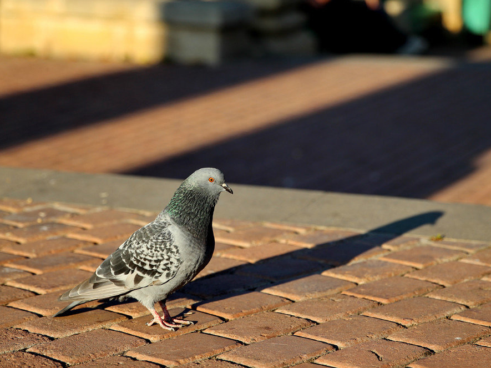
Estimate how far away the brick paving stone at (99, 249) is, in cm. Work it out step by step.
Opposite edges: (74, 251), (123, 241)
Actual size ≈ 30.2 cm
Size in pixels = √((123 - 74)² + (251 - 241)²) = 50 px
Focal length ≈ 690 px
Distance from the camera = focal length · actual size / size in pixels = 690 · 30.2 / 50 = 416.8 cm
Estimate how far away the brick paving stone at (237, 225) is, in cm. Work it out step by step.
Opposite edges: (213, 223), (256, 225)
Actual size ≈ 28.0 cm
Size in pixels = √((256 - 213)² + (225 - 223)²) = 43 px
Distance from the camera = focal length · actual size / size in pixels = 690 · 28.0 / 43 = 449.3 cm
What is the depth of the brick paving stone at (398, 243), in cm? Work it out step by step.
Opposite edges: (381, 247), (419, 238)
Actual size ≈ 23.6 cm
Size in pixels = √((419 - 381)² + (247 - 238)²) = 39 px
Distance from the camera = focal length · actual size / size in pixels = 690 · 23.6 / 39 = 417.5 cm
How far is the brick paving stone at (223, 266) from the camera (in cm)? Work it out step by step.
Opposite edges: (195, 278), (247, 263)
Actual size ≈ 30.5 cm
Size in pixels = √((247 - 195)² + (278 - 263)²) = 54 px
Distance from the camera = focal length · actual size / size in pixels = 690 · 30.5 / 54 = 389.7 cm
